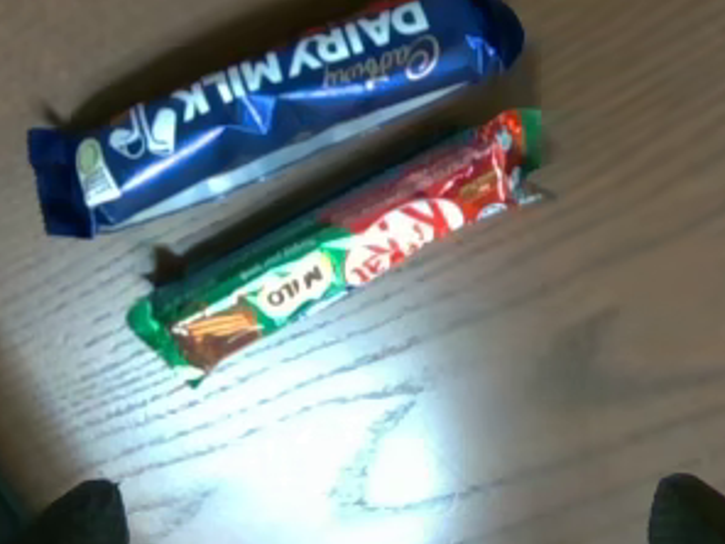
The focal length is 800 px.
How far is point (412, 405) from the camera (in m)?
0.288
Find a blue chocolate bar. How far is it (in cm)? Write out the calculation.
Position in the image: (202, 140)
Endpoints: (39, 196), (511, 12)
Span in the image = √((511 - 39)² + (196 - 12)²) = 507 px
Real span ≈ 14.3 cm
Depth = focal length × real span / span in the image = 800 × 14.3 / 507 = 22.6 cm
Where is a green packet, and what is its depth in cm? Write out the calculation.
Position in the image: (255, 290)
Endpoints: (153, 347), (542, 135)
Span in the image = √((542 - 153)² + (347 - 135)²) = 443 px
Real span ≈ 13.7 cm
Depth = focal length × real span / span in the image = 800 × 13.7 / 443 = 24.7 cm
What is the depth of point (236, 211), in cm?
25.8
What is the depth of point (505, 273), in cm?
27.1
